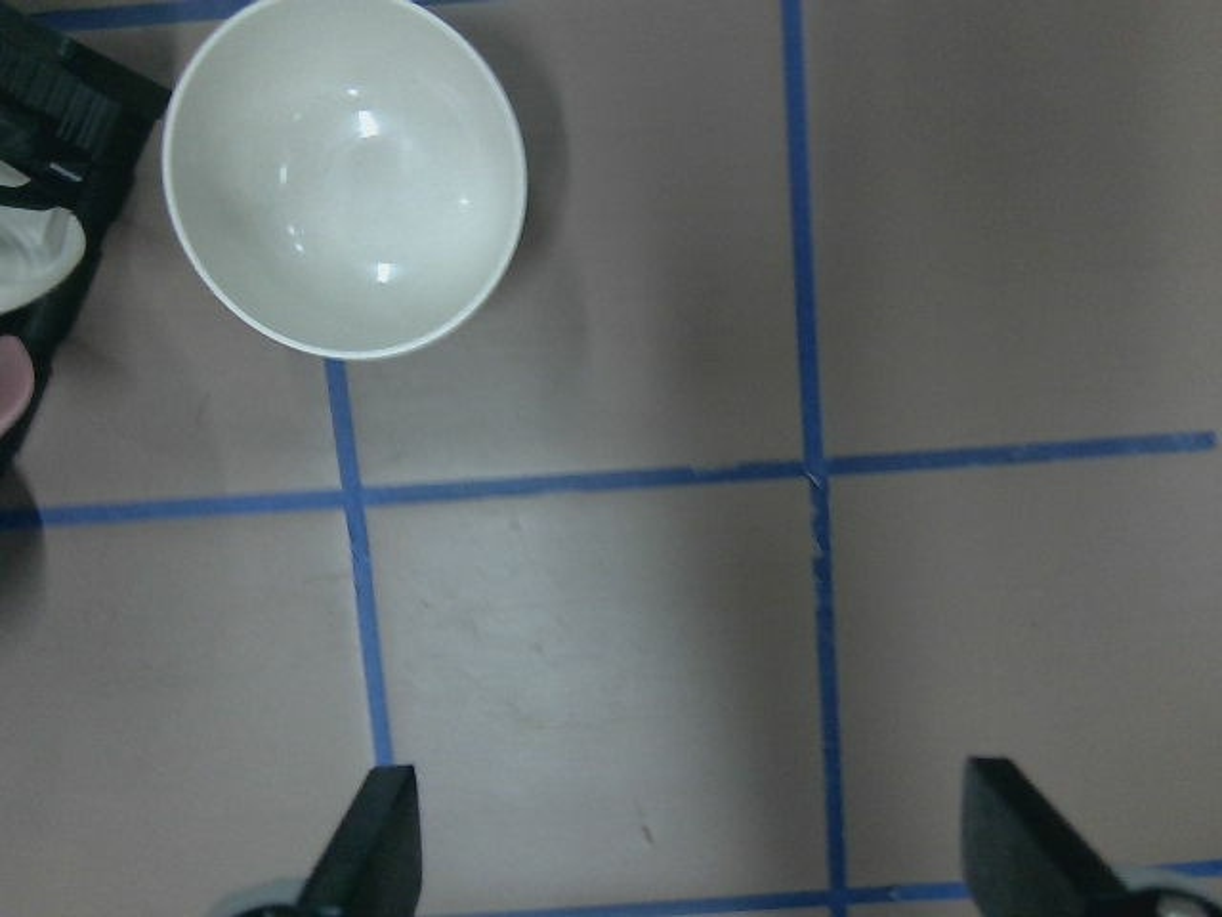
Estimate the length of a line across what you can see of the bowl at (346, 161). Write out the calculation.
Real size ≈ 15.1 cm
Edges: (165, 179), (526, 179)
Size in pixels = 526 - 165 = 361 px
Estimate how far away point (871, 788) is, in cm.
48.5
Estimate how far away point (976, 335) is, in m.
0.450
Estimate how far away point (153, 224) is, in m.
0.440
